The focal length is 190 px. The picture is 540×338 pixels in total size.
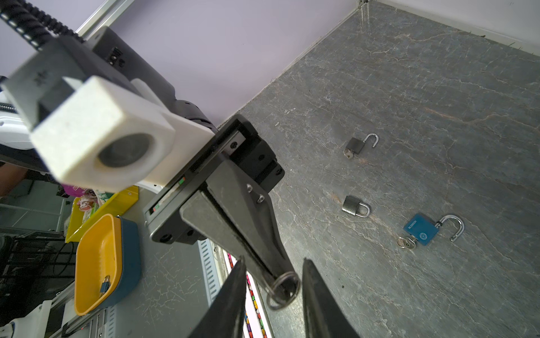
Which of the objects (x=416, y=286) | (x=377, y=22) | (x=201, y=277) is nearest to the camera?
(x=416, y=286)

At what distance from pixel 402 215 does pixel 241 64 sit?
59.2 cm

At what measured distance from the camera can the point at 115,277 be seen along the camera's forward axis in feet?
1.683

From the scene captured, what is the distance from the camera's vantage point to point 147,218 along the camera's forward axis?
133 mm

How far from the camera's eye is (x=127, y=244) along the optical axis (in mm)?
601

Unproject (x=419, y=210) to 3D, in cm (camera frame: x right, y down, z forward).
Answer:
(26.9, 8.3, 34.9)

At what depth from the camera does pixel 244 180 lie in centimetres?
13.3

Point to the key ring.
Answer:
[284,290]

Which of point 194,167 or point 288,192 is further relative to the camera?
point 288,192

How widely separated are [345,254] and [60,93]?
421mm

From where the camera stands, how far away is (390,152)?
41.1 centimetres

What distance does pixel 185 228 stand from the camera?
0.139 m

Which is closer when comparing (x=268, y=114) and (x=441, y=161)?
(x=441, y=161)

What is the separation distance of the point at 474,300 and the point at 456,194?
0.150 meters

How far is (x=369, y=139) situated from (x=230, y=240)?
1.392 feet

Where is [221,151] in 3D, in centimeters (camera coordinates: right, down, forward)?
(-3.8, -0.8, 13.9)

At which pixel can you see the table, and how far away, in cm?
(438, 87), 42.0 cm

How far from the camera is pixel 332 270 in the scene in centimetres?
37.1

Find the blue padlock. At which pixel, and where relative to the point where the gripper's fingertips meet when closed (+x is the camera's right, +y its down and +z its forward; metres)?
(422,229), offset (0.257, 0.057, 0.231)

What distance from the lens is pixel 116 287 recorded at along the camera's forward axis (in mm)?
518
